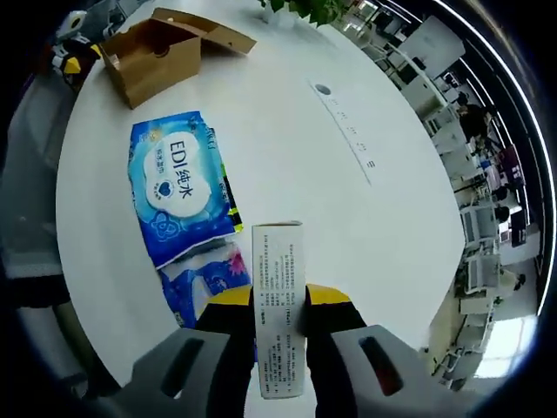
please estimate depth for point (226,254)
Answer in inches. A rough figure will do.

approx. 7in

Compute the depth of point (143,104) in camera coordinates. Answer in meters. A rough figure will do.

approx. 0.22m

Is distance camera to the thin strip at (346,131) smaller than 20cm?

no

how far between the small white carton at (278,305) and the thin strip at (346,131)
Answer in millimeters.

approx. 362mm

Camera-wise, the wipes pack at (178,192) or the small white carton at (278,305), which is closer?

the small white carton

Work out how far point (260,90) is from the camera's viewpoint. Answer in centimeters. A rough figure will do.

approx. 30cm

